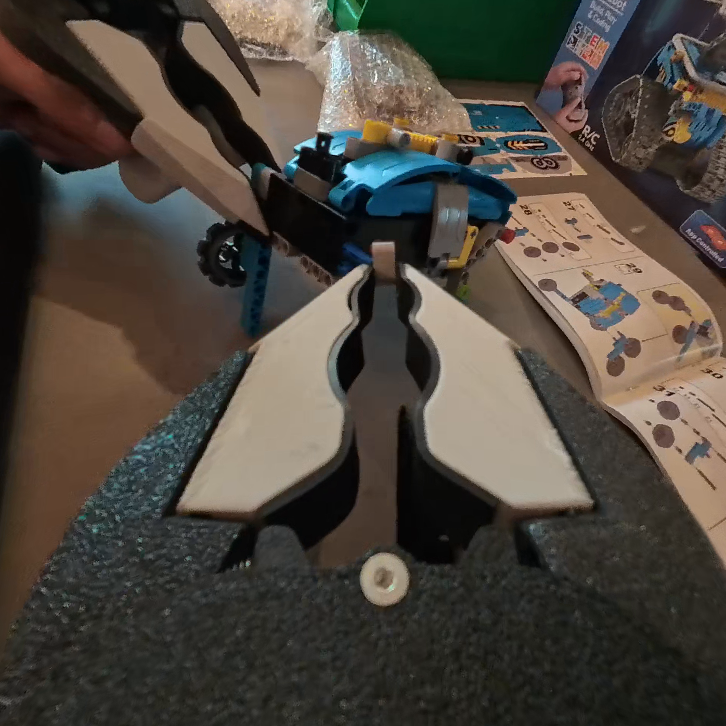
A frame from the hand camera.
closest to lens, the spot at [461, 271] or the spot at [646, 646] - the spot at [646, 646]
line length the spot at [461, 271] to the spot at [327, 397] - 14.0 cm
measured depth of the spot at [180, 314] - 23.4 cm
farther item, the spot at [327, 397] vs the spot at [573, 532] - the spot at [327, 397]
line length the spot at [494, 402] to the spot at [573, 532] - 2.6 cm
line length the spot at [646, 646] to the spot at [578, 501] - 2.0 cm
